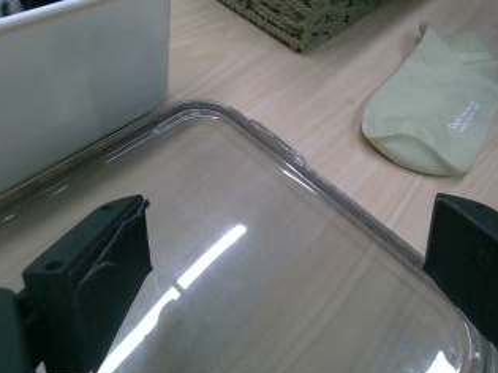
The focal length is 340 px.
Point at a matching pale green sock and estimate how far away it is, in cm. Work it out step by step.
Pixel: (432, 108)
Edge pixels: (399, 69), (487, 131)
Size in the image = sqrt((487 - 399)^2 + (131 - 69)^2) = 108 px
True size: about 7.5 cm
Depth = focal length * true size / size in the image = 340 * 7.5 / 108 = 23.6 cm
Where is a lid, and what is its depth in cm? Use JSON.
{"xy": [288, 293], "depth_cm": 15.0}
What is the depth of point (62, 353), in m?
0.065
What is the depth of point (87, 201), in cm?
15.8
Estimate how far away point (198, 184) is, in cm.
17.3
